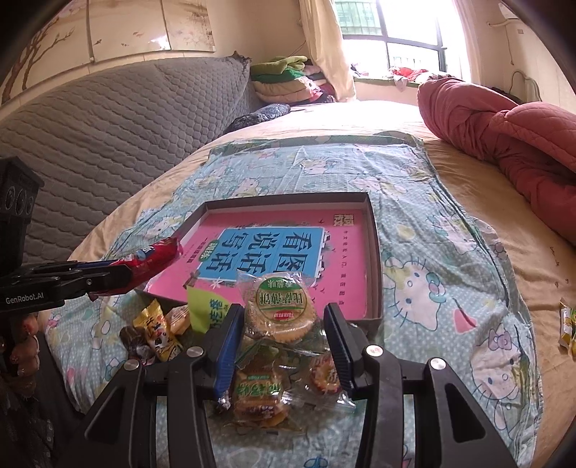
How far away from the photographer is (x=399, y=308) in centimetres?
19.5

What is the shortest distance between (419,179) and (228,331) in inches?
18.79

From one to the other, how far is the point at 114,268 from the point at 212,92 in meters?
1.32

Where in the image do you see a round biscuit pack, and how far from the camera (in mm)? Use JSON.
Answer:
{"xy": [281, 306], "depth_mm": 105}

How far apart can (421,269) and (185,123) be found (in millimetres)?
1093

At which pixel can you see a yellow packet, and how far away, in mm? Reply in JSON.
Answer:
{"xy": [158, 329], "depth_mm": 183}

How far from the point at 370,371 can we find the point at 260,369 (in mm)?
116

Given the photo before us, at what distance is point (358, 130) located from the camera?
69.4 cm

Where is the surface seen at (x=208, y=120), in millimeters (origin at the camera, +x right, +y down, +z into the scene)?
(-414, -717, 994)

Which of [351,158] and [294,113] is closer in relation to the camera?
[351,158]

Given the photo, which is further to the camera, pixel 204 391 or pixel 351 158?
pixel 351 158

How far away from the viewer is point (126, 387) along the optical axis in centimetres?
5.0

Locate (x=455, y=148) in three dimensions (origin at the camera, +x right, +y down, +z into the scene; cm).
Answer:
(56.0, -34.0, 50.5)

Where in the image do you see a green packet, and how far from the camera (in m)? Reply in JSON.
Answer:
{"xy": [208, 309], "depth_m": 0.186}

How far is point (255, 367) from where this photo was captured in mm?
162

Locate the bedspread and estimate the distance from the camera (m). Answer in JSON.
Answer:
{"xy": [432, 215], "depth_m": 0.297}

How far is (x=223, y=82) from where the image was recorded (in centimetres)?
107.6

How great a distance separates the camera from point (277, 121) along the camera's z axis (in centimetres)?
104.7

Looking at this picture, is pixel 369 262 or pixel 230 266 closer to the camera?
pixel 369 262

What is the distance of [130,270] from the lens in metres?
0.14

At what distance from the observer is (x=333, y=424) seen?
0.13 metres
